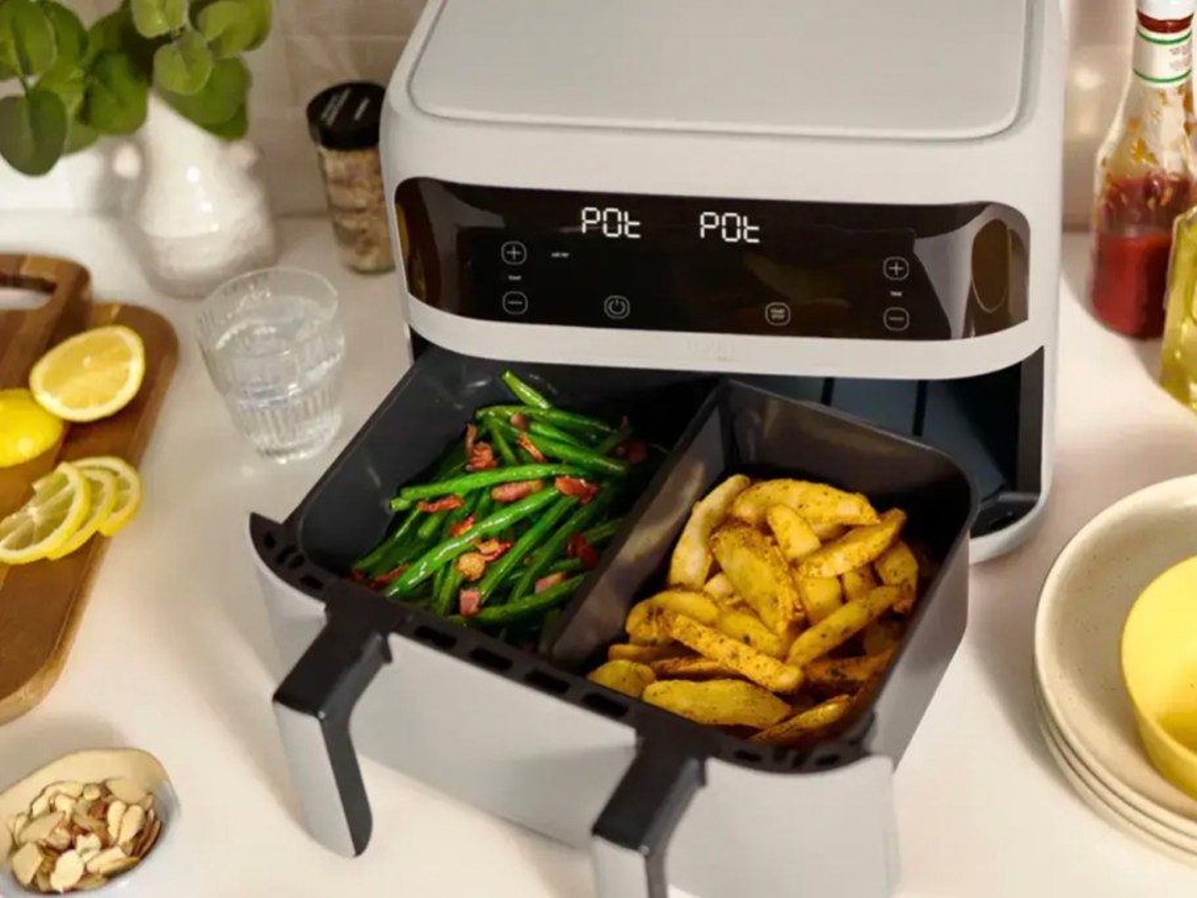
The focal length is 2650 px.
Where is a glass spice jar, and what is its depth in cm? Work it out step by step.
Location: (353, 172)
Edges: (341, 84), (368, 273)
Size in pixels = sqrt((368 - 341)^2 + (273 - 84)^2) = 191 px
True size: about 10.5 cm
Depth = focal length * true size / size in pixels = 2650 * 10.5 / 191 = 145.7 cm
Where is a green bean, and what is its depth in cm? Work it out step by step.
Location: (479, 482)
Edges: (391, 499), (576, 468)
Size in pixels = sqrt((576 - 391)^2 + (499 - 468)^2) = 188 px
True size: about 9.3 cm
Depth = focal length * true size / size in pixels = 2650 * 9.3 / 188 = 131.1 cm
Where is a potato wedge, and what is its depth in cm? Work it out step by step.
Location: (718, 703)
Edges: (642, 693), (789, 712)
Size in pixels = sqrt((789 - 642)^2 + (712 - 693)^2) = 148 px
True size: about 6.7 cm
Depth = focal length * true size / size in pixels = 2650 * 6.7 / 148 = 120.0 cm
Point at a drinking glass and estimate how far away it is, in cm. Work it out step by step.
Location: (277, 359)
Edges: (256, 271), (299, 458)
Size in pixels = sqrt((299 - 256)^2 + (458 - 271)^2) = 192 px
True size: about 10.2 cm
Depth = focal length * true size / size in pixels = 2650 * 10.2 / 192 = 140.8 cm
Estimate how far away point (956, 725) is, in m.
1.249
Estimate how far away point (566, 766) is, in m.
1.164
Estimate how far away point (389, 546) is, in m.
1.300
